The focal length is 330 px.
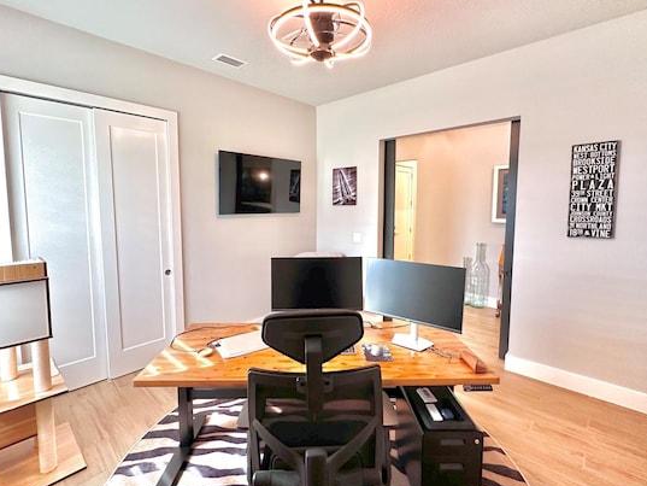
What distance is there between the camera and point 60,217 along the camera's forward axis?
2.47m

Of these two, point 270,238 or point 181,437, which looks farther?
point 270,238

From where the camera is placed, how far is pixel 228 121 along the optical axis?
3.47 metres

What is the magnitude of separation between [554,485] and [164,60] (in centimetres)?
410

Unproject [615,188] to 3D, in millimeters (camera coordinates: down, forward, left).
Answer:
(-396, 2411, -2099)

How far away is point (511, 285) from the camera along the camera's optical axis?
3016 millimetres

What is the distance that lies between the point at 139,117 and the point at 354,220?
255 cm

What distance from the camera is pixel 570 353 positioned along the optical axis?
8.91 ft

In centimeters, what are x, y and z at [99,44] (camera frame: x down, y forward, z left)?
(-158, 253, 177)

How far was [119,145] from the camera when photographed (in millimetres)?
2718

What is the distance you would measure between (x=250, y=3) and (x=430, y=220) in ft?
14.1

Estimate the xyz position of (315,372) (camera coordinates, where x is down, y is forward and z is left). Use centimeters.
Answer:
(43, 112, 3)

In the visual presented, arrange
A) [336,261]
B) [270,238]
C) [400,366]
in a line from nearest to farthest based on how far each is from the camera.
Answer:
1. [400,366]
2. [336,261]
3. [270,238]

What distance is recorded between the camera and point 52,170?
2404 mm

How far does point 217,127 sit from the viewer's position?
11.1 ft

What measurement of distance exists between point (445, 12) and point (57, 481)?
364 centimetres

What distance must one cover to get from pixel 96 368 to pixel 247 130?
2.67 meters

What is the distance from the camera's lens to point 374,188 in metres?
3.95

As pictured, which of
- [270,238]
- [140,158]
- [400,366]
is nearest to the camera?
[400,366]

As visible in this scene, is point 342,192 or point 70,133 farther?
point 342,192

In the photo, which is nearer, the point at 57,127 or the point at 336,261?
the point at 336,261

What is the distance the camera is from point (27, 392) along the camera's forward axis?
179cm

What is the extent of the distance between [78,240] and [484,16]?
11.3 feet
